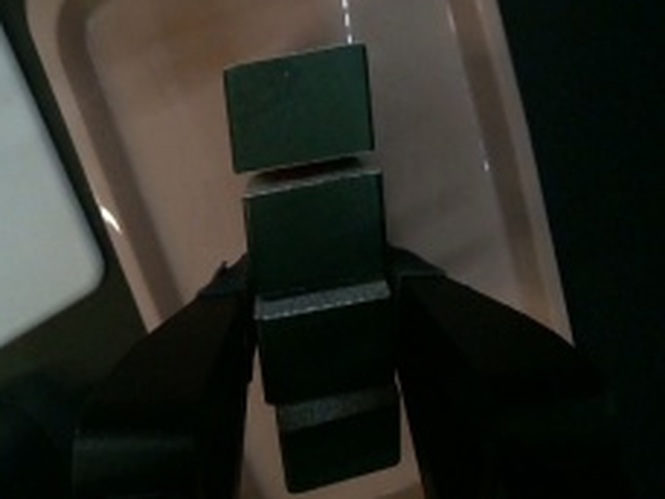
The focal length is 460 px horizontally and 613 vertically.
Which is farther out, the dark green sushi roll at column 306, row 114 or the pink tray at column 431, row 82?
the pink tray

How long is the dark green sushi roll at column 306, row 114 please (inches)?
1.2 in

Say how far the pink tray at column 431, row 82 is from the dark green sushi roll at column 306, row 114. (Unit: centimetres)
9.4 cm

